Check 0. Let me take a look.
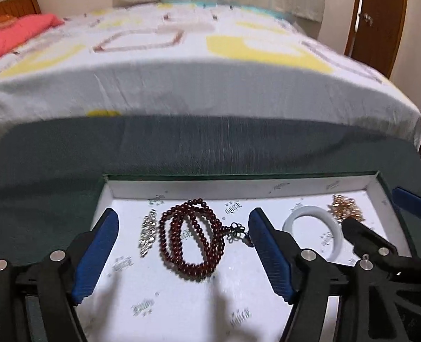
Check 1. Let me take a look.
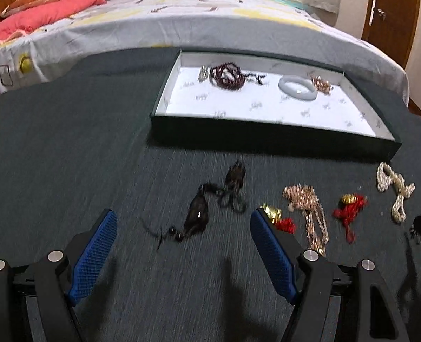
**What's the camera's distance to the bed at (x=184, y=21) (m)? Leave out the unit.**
0.464

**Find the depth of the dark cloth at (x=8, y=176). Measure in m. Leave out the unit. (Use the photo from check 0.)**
0.215

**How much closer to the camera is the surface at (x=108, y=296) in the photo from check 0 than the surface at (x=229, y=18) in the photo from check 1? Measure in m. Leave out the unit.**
0.311

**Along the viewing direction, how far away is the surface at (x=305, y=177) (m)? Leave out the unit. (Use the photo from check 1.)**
0.204

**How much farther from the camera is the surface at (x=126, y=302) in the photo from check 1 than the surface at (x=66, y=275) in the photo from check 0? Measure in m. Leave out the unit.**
0.061

